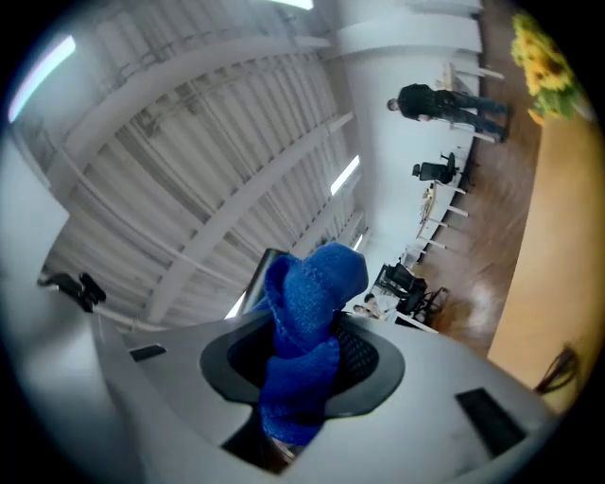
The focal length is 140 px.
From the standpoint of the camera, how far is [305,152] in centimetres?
201.8

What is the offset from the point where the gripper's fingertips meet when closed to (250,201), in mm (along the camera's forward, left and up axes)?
(1543, 627, 492)

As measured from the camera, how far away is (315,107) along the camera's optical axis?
2113 millimetres

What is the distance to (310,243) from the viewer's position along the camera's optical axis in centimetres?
309.6

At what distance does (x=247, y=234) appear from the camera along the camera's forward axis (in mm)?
2153

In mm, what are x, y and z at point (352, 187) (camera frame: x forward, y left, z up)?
(3627, -1335, 1362)

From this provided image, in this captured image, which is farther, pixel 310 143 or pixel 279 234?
pixel 279 234

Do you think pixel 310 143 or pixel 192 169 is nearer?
pixel 192 169

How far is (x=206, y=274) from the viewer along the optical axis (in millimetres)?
1835

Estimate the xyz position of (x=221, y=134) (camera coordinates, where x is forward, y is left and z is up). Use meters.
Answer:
(1.319, 0.956, 1.214)

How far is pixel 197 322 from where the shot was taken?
6.245 feet

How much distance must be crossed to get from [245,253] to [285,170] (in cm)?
145.3

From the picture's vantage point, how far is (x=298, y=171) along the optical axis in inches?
96.44

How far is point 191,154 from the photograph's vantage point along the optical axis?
3.854 ft

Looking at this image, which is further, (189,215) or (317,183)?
(317,183)

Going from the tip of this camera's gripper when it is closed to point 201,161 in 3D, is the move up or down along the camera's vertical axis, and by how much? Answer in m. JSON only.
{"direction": "up", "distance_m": 0.919}

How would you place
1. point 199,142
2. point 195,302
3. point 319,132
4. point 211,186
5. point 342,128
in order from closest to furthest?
1. point 199,142
2. point 211,186
3. point 195,302
4. point 319,132
5. point 342,128

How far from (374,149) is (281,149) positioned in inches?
96.83

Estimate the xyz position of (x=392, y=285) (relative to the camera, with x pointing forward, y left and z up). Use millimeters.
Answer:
(2748, -1983, -1046)

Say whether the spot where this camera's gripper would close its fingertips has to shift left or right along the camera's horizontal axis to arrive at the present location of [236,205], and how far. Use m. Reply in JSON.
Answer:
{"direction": "left", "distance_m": 0.806}

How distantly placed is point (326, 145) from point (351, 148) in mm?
1065

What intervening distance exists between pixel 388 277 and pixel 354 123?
3531 mm

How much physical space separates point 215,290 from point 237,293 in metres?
0.472

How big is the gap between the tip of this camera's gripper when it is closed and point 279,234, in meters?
2.623

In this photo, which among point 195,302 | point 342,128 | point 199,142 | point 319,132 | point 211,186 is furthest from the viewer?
point 342,128

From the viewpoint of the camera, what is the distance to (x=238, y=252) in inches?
84.28

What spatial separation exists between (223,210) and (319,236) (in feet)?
6.926
